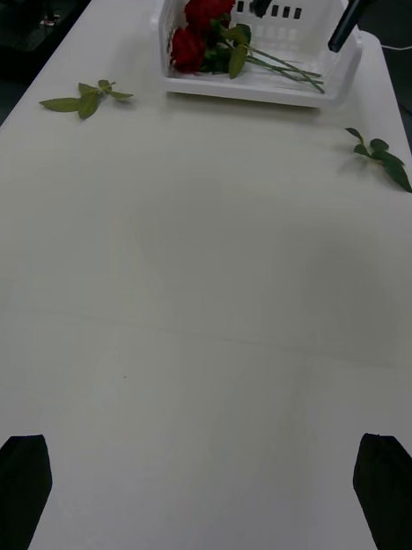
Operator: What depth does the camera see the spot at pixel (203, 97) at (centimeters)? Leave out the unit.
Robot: 67.0
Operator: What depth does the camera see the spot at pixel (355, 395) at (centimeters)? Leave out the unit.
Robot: 39.5
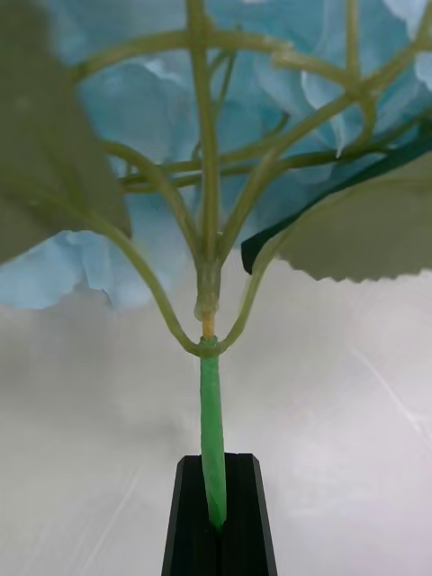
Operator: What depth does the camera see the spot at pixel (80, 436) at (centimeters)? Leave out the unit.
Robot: 12.3
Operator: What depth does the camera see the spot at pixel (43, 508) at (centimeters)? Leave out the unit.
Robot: 12.2
